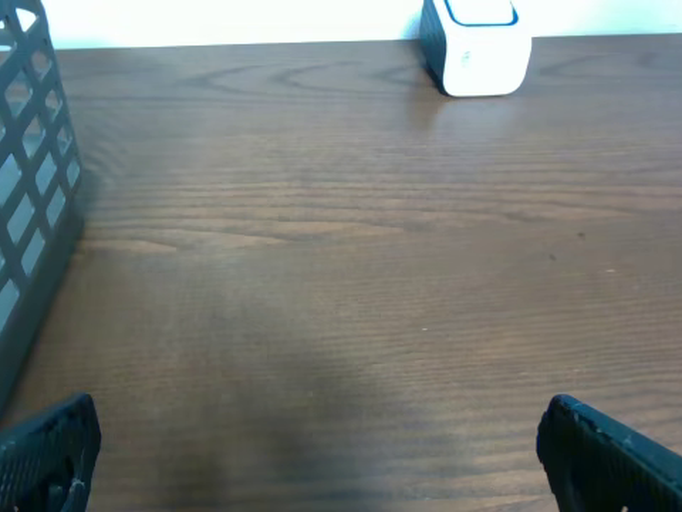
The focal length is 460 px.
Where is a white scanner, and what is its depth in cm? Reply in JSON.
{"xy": [475, 36], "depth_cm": 42.8}
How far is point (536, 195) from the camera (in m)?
0.36
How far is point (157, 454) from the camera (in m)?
0.22
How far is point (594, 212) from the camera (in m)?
0.35
